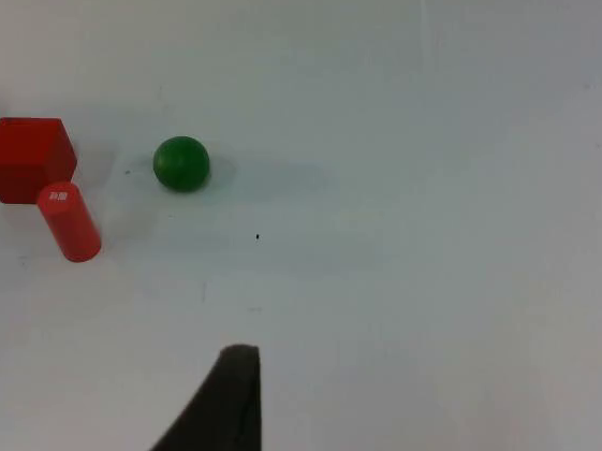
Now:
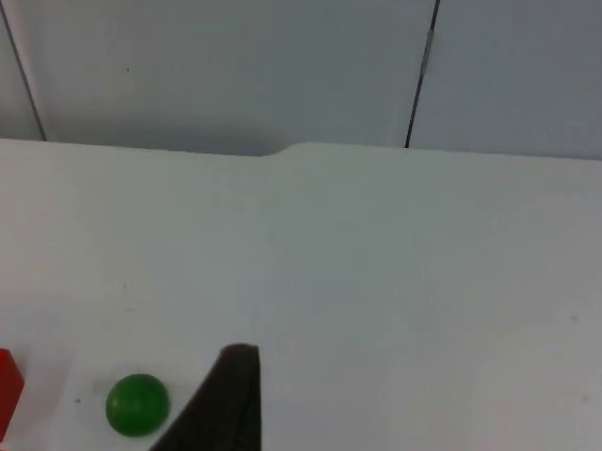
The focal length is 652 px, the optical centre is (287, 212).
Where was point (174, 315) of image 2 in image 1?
[207, 108]
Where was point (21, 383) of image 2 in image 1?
[75, 159]
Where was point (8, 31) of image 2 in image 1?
out of view
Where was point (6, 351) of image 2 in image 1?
[59, 120]
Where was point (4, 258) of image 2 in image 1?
[47, 73]
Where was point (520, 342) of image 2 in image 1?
[535, 110]
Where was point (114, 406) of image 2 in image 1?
[160, 164]
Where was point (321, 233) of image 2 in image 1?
[341, 40]
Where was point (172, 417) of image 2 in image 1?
[213, 181]
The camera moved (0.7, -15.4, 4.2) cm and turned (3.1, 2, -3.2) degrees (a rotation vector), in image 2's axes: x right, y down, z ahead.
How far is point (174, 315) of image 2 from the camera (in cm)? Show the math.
In image 1: (207, 108)
Lens distortion: small
Without the rotation = (207, 108) rotated by (-3.1, -2, 3.2) degrees = (189, 139)
Parallax in y = 139 - 315 = -176 px
Pixels from centre = 139 - 212 = -73 px
Depth = (focal length * move down - pixels from centre * move ahead) / parallax = (652 * (-15.4) - (-73) * 4.2) / (-176) = (-10040.8 - (-306.6)) / (-176) = -9734.2 / (-176) = 55.3 cm
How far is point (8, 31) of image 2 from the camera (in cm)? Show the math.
In image 1: out of view, so can't triangulate
Estimated depth ≈ 63.2 cm
